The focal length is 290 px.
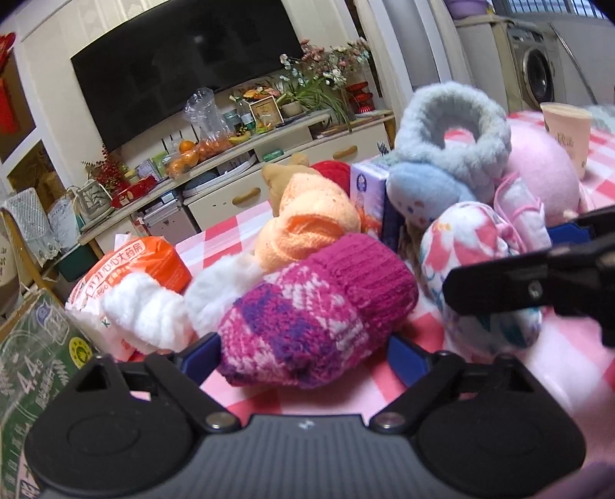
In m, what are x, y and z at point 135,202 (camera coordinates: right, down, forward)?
(-0.766, -0.292, 1.095)

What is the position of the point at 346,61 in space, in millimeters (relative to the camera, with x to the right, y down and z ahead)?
(203, -1064, 1182)

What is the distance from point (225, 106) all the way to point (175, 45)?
44.8 cm

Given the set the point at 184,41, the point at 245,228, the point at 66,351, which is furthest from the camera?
the point at 184,41

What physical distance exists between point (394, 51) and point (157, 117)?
1200mm

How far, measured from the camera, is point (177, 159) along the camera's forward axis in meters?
1.09

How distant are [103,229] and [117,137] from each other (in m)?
0.48

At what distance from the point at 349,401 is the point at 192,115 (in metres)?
1.27

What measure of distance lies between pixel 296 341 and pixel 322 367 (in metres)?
0.02

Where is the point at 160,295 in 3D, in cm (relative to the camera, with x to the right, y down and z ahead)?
(-11.2, 2.1, 19.9)

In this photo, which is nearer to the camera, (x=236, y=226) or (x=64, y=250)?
(x=236, y=226)

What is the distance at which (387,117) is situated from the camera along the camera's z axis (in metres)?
1.25

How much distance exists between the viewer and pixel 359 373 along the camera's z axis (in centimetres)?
15.3

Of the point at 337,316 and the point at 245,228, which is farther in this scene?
the point at 245,228

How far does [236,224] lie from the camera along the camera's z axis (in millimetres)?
381

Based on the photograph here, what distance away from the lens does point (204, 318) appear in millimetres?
175

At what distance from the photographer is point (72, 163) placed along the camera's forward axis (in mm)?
1107

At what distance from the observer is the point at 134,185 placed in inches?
42.25

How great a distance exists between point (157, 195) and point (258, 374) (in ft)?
4.03

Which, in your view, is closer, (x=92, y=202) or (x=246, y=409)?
(x=246, y=409)

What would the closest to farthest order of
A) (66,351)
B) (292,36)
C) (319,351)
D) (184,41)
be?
(319,351)
(66,351)
(184,41)
(292,36)

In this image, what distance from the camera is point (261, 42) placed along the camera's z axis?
3.609 ft

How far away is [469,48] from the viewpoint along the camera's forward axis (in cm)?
117.5
